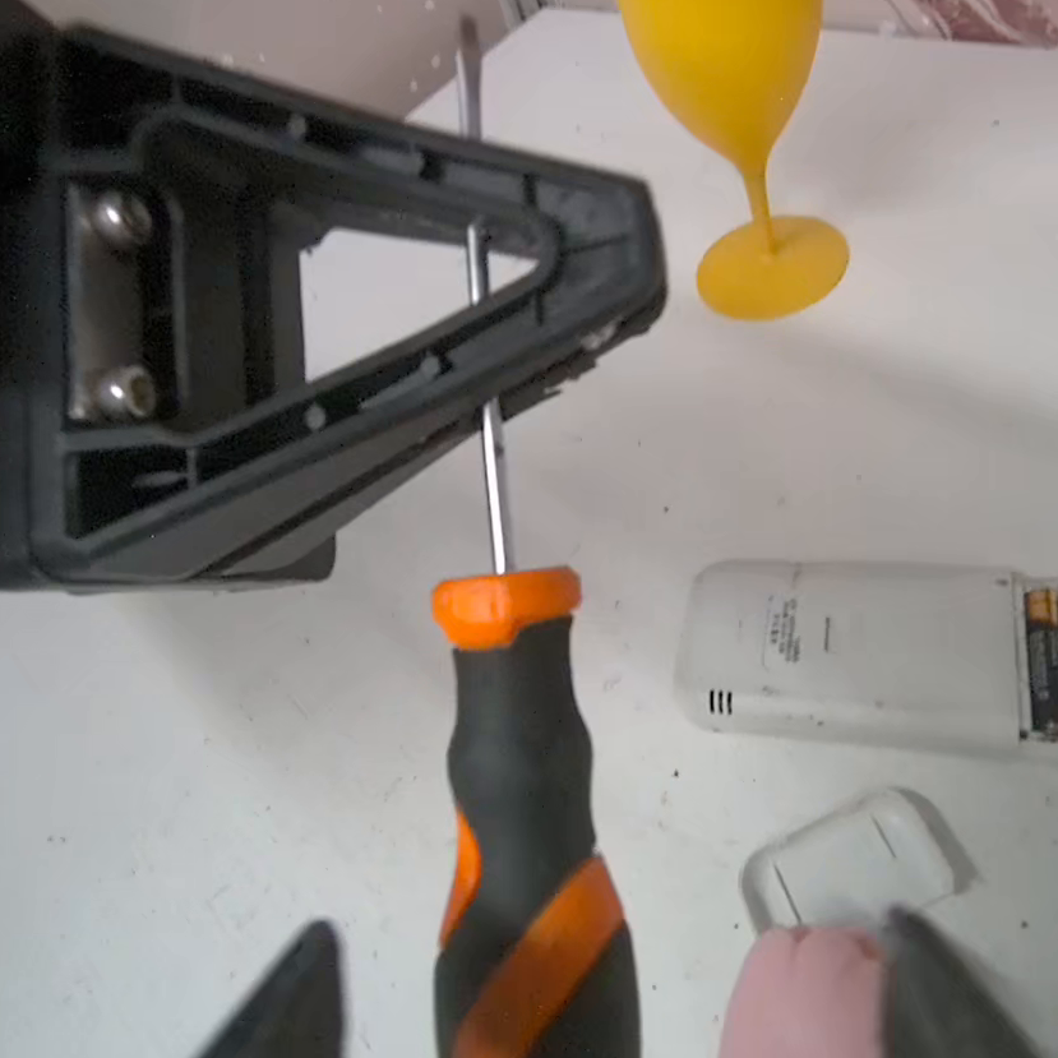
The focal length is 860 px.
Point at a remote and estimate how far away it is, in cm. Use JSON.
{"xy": [842, 663], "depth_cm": 27.0}
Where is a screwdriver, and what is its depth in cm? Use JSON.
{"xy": [536, 841], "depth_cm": 10.3}
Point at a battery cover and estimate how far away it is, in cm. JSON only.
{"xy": [855, 860], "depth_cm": 24.8}
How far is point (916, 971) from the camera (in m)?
0.08
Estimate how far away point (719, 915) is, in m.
0.25
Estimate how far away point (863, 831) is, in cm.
25.1
